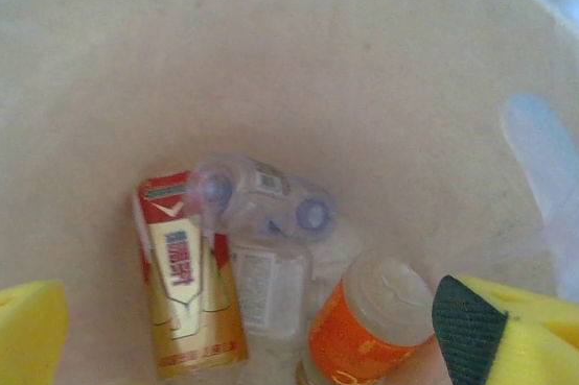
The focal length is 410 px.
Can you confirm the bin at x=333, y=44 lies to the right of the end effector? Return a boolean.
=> true
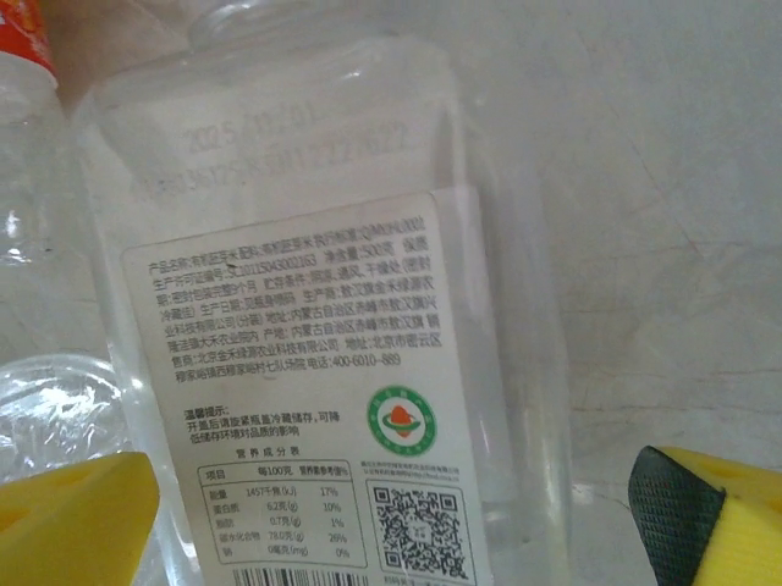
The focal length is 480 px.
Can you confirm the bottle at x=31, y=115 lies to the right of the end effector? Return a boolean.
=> false
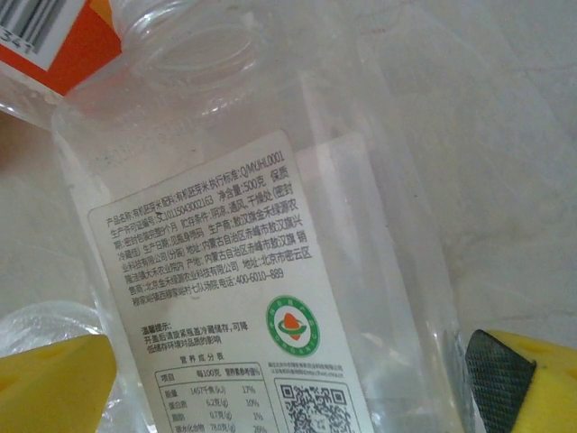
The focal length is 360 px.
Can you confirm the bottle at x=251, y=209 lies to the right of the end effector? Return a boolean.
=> false
